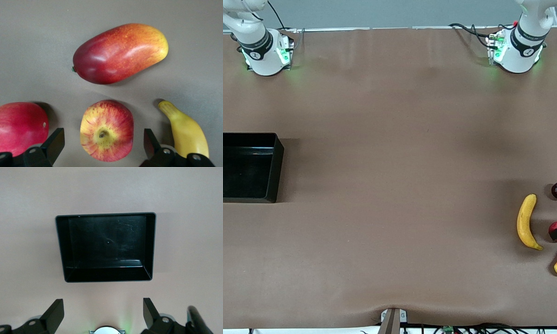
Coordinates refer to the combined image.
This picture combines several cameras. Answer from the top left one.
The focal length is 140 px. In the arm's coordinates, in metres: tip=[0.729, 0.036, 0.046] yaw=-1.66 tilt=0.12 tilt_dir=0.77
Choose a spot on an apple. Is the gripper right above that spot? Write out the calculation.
Apple: at (106, 130)
Where the gripper would land: (104, 135)
Gap right in the image ≈ 0.005 m
Gap up in the image ≈ 0.011 m
Image right, in the arm's axes = (cos(yaw), sin(yaw)) = (cos(-1.66), sin(-1.66)) = (-0.089, -0.996)
Image up, in the arm's axes = (-sin(yaw), cos(yaw)) = (0.996, -0.089)
Move = gap right × image right + gap up × image up = 0.005 × (-0.089, -0.996) + 0.011 × (0.996, -0.089) = (0.011, -0.006) m
Goal = tip + move = (0.729, 0.036) + (0.011, -0.006) = (0.740, 0.030) m
Length of the move = √(0.011² + (-0.006)²) = 0.013 m
Lined up (within 0.02 m)? 0.013 < 0.02, so yes
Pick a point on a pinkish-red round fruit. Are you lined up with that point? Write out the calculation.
Pinkish-red round fruit: at (21, 126)
Where the gripper would land: (104, 135)
Gap right in the image ≈ -0.101 m
Gap up in the image ≈ 0.012 m
Image right, in the arm's axes = (cos(yaw), sin(yaw)) = (cos(-1.66), sin(-1.66)) = (-0.089, -0.996)
Image up, in the arm's axes = (-sin(yaw), cos(yaw)) = (0.996, -0.089)
Move = gap right × image right + gap up × image up = -0.101 × (-0.089, -0.996) + 0.012 × (0.996, -0.089) = (0.021, 0.100) m
Goal = tip + move = (0.729, 0.036) + (0.021, 0.100) = (0.750, 0.136) m
Length of the move = √(0.021² + 0.100²) = 0.102 m
Lined up (within 0.02 m)? 0.102 ≥ 0.02, so no
